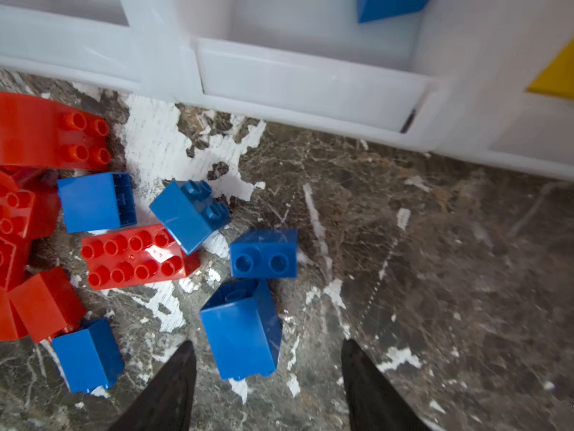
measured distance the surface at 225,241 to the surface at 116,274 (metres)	0.066
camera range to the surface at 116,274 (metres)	0.136
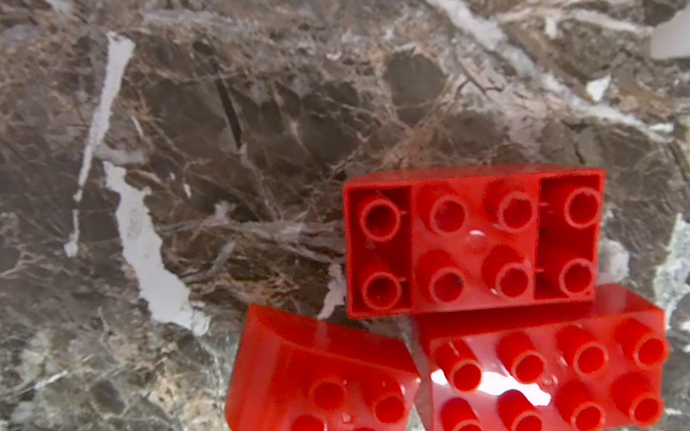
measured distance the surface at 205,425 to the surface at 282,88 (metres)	0.095
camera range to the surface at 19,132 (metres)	0.112
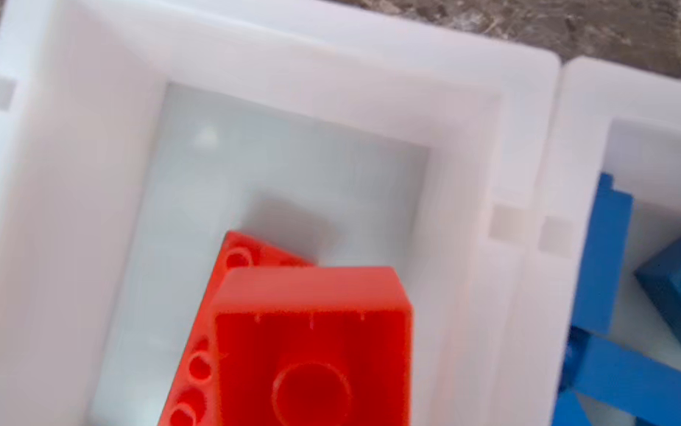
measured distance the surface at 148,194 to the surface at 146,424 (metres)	0.076
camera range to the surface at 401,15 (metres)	0.183
